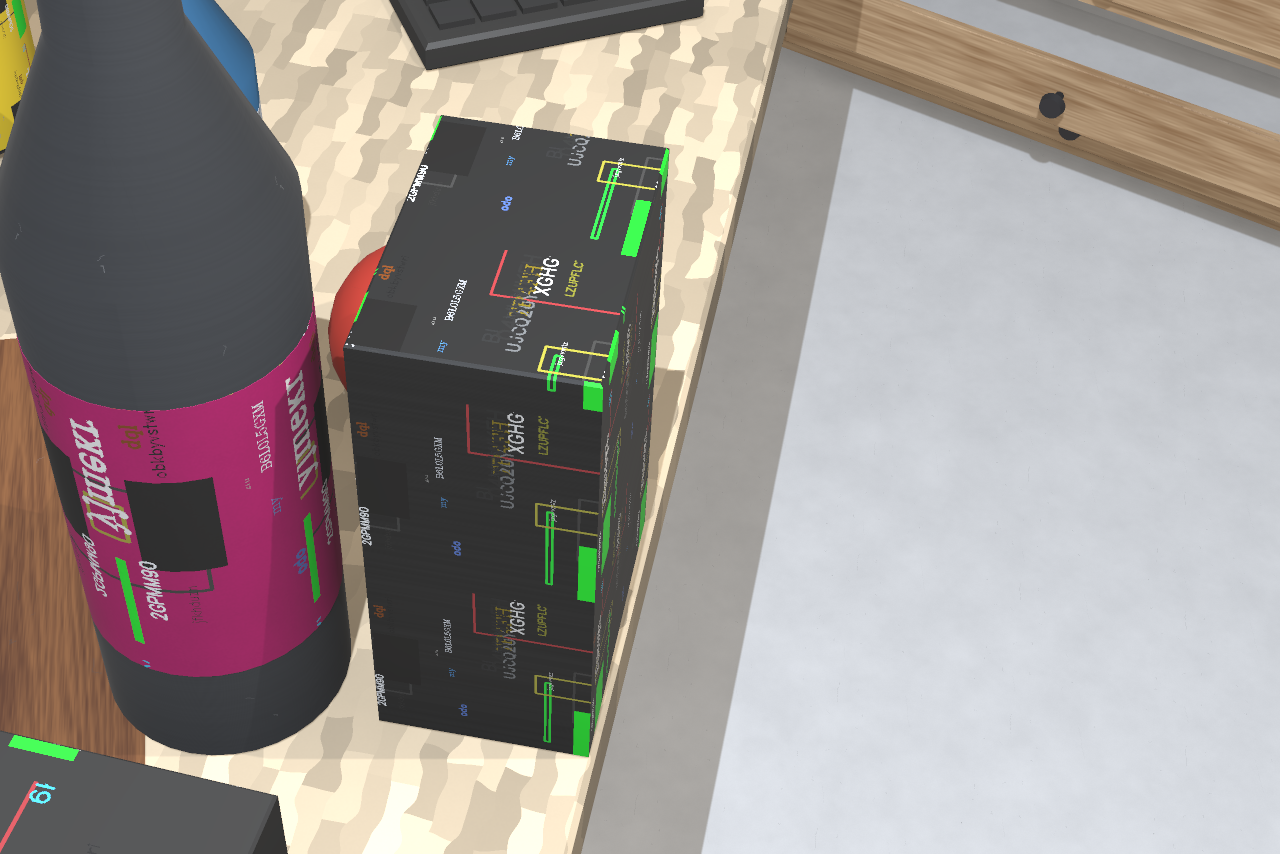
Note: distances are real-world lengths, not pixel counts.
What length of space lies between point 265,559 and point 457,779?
3.95 inches

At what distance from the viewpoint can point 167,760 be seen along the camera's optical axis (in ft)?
1.908

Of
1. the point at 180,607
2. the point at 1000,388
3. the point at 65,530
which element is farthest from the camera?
the point at 1000,388

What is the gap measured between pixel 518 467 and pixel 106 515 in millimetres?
111

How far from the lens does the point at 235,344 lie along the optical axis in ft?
1.541

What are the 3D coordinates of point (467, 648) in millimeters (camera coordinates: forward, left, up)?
(559, 50, -65)

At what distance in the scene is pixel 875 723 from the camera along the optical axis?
166.2cm

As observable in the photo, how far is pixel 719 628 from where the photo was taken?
5.666ft

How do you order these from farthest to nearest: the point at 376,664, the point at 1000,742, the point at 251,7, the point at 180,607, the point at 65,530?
the point at 1000,742
the point at 251,7
the point at 65,530
the point at 376,664
the point at 180,607

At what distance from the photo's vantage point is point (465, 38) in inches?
32.45

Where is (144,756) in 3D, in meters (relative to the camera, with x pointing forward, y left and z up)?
(0.581, 0.150, -0.100)

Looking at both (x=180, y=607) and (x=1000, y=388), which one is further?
(x=1000, y=388)

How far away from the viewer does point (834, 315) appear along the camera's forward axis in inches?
79.60

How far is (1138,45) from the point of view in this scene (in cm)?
218.1

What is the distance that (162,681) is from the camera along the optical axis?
55.8 centimetres

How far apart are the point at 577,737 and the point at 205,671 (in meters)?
0.113

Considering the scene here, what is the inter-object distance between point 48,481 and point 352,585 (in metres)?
0.116

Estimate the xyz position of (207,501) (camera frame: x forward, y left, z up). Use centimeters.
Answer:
(50.2, 11.3, -2.0)

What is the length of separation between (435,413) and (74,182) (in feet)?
0.349

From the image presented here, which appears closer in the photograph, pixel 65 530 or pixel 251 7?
pixel 65 530

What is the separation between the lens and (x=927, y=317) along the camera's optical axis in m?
2.026

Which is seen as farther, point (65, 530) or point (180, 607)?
point (65, 530)

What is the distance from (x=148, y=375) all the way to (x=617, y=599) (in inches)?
7.36
